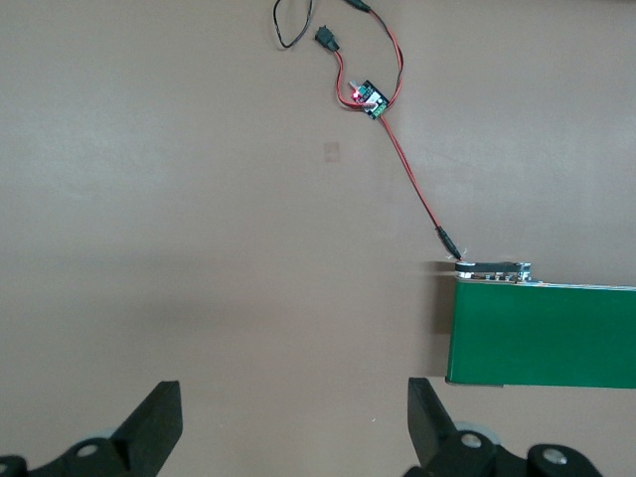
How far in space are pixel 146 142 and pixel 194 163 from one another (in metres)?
0.08

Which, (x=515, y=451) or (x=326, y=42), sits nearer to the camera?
(x=326, y=42)

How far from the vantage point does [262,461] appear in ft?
2.09

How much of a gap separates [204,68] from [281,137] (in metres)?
0.15

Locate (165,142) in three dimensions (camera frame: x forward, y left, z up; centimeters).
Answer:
(57.6, 23.4, 15.1)

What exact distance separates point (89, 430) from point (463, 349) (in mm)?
607

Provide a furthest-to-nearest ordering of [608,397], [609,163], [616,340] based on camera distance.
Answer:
[608,397]
[609,163]
[616,340]

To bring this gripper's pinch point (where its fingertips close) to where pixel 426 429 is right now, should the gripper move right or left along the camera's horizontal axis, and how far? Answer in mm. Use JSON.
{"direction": "right", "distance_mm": 44}

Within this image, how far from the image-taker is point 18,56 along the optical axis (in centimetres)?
55.7

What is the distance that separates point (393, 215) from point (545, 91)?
29.6 centimetres

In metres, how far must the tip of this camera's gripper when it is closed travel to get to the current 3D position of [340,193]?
0.45

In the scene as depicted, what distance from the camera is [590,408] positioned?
2.099 ft

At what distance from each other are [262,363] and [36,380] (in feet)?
1.19

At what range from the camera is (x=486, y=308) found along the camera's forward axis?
0.55 metres

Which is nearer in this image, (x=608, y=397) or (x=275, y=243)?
(x=275, y=243)

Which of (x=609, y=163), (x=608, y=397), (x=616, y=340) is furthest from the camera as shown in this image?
(x=608, y=397)

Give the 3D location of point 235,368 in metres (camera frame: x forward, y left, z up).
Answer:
(0.618, 0.139, -0.202)

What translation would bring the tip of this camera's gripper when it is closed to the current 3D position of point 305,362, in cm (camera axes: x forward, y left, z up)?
(45.6, 1.5, -13.0)

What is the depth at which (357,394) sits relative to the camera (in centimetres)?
62.8

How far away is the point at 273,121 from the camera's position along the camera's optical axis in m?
0.58

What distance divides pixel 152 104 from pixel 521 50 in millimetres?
557

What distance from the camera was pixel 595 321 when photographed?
1.798 ft

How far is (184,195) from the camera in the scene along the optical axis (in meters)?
0.59

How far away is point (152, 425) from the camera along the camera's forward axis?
124 millimetres

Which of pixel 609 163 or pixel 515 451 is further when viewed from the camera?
pixel 515 451

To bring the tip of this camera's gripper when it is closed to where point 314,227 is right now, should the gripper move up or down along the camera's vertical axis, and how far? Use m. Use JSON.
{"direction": "up", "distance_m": 0.087}

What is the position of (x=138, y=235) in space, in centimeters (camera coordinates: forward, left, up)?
(59.1, 28.1, 1.2)
